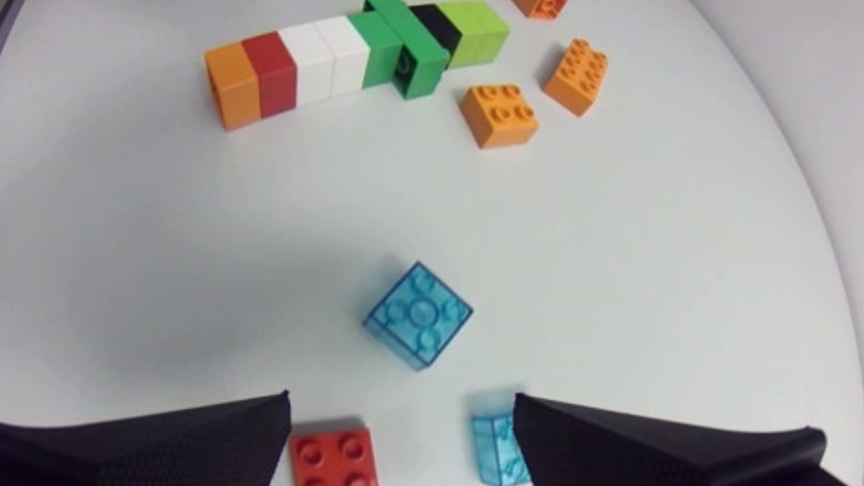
### Based on the image, is the blue brick at (421, 311) more than 70 mm across? (yes/no)
No

### Down or up in the picture: which way must the orange square brick at (494, 108) go to end up at the blue brick at (421, 311)?
Down

### As the frame is displayed, does the green brick at (380, 37) sit down or up from the blue brick at (421, 311)?
Up

